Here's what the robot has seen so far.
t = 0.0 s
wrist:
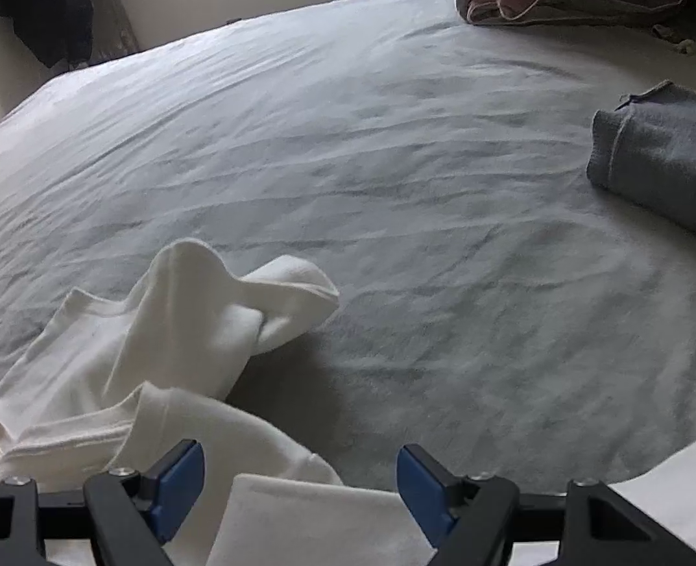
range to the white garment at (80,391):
20.0 cm.
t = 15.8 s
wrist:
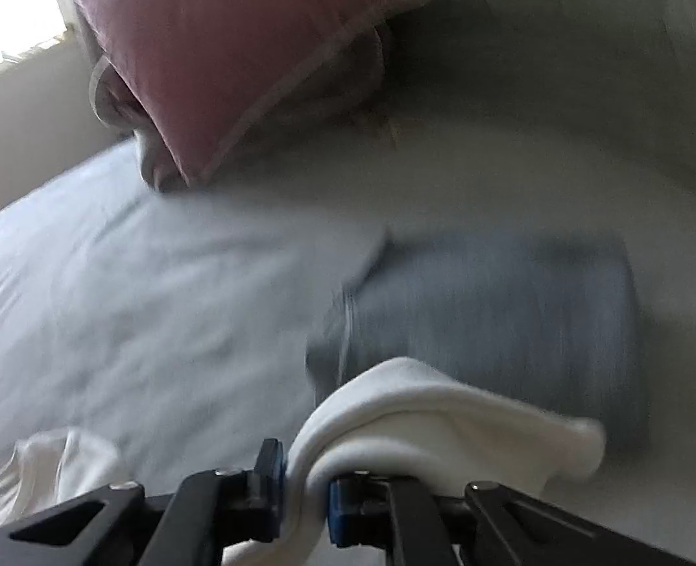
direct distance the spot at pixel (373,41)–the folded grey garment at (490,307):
61.9 cm.
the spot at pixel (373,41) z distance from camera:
72.9 cm.
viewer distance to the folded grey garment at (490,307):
27.1 cm.
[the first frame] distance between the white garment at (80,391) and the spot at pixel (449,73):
49.9 cm.
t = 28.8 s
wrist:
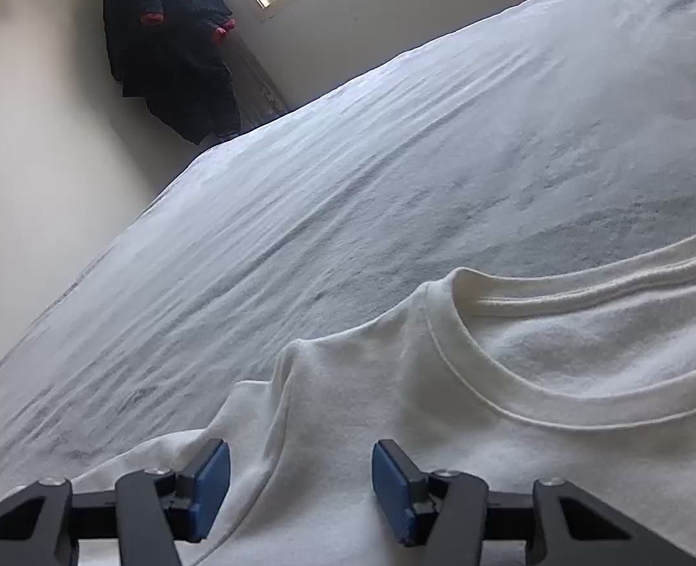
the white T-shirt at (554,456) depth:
11.7 cm.
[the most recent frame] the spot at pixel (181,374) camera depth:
29.6 cm.
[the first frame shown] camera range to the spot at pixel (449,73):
51.7 cm.
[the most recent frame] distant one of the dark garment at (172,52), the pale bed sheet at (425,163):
The dark garment.
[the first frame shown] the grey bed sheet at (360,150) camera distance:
40.1 cm.
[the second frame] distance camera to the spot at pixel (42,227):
78.3 cm.
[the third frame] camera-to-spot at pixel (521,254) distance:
20.4 cm.
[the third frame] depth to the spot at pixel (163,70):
191.4 cm.
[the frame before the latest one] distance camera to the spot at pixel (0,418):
34.1 cm.
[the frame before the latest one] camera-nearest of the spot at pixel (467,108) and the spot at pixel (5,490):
The spot at pixel (5,490).
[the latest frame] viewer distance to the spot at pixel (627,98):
27.0 cm.
